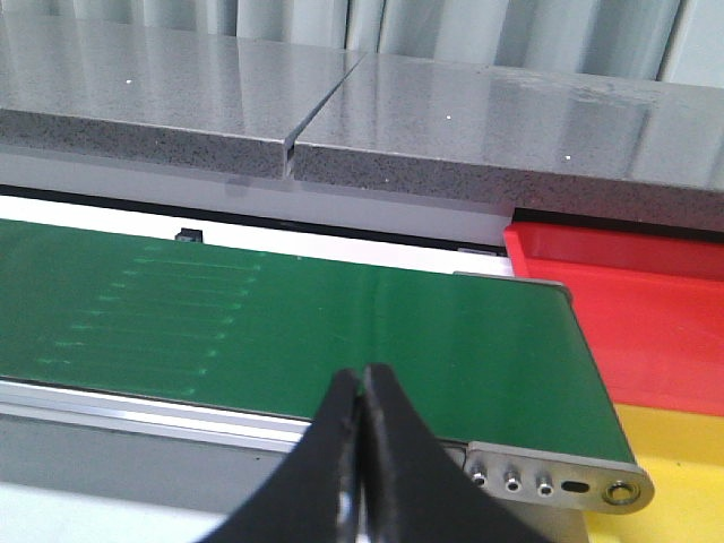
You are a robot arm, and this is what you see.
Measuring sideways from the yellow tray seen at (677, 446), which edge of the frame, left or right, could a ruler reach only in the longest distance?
left
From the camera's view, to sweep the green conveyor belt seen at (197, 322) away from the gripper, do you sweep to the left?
yes
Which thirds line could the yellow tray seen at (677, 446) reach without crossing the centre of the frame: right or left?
right
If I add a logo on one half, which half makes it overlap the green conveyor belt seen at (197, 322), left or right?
left
